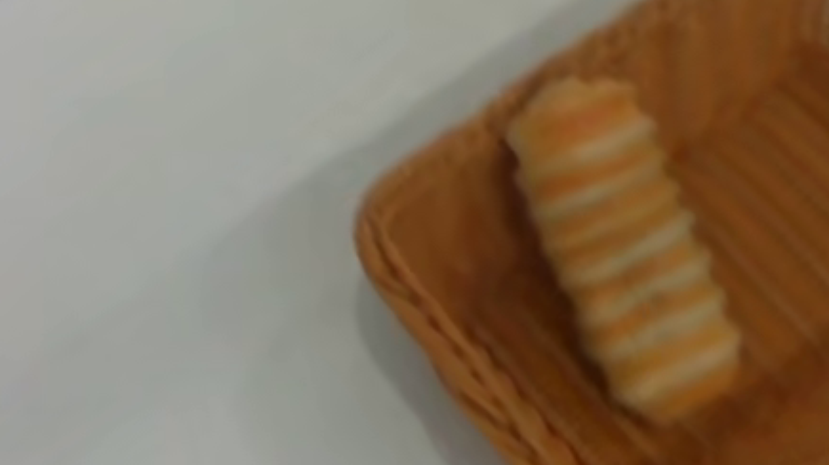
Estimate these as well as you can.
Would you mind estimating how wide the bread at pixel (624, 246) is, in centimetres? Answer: To fit around the bread at pixel (624, 246), the fingers should spread 6.1 cm.
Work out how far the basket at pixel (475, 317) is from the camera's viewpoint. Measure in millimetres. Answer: Along the camera's viewing axis, the basket at pixel (475, 317) is 540 mm out.
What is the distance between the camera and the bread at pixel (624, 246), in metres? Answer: The bread at pixel (624, 246) has a depth from the camera of 0.471 m.
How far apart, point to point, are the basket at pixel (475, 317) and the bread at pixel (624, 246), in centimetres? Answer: A string stretched from the basket at pixel (475, 317) to the bread at pixel (624, 246) would measure 9.8 cm.
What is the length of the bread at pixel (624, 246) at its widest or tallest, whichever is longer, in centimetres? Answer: End to end, the bread at pixel (624, 246) spans about 14.6 cm.
